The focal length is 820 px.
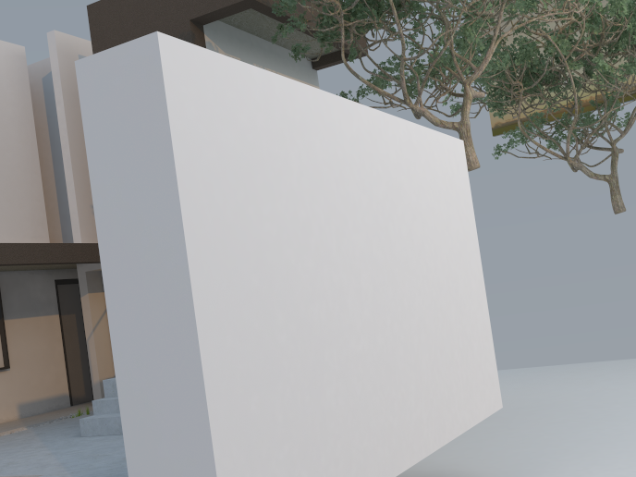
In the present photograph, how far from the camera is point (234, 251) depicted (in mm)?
3775

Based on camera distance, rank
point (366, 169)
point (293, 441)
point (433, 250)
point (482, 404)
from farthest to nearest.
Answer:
point (482, 404) > point (433, 250) > point (366, 169) > point (293, 441)

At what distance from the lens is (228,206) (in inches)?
149

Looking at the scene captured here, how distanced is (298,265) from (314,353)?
47 centimetres

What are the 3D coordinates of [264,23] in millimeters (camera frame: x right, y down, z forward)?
(-781, -3146, 12113)

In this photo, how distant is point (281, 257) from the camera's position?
414 cm

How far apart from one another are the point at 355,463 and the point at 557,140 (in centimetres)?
1350

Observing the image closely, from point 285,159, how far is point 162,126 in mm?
965

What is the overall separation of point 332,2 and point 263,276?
5478 millimetres

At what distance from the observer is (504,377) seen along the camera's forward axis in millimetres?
14550

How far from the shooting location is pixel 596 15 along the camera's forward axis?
14325 millimetres

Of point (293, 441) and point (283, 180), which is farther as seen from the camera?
point (283, 180)

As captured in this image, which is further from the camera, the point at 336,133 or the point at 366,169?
the point at 366,169

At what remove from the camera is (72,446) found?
7.52 meters

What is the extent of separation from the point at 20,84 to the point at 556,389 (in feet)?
31.3

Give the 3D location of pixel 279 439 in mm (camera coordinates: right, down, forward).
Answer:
(-183, 958, 3849)

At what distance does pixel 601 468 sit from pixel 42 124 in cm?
1064

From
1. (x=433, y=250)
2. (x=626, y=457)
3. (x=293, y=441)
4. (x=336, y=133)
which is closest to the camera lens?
(x=293, y=441)

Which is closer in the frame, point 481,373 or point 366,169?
point 366,169

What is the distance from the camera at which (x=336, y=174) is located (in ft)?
16.0

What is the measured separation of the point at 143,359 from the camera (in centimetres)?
356

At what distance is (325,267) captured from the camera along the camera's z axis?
4556 millimetres

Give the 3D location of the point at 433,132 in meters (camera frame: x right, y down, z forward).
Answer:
(0.91, -0.84, 6.55)
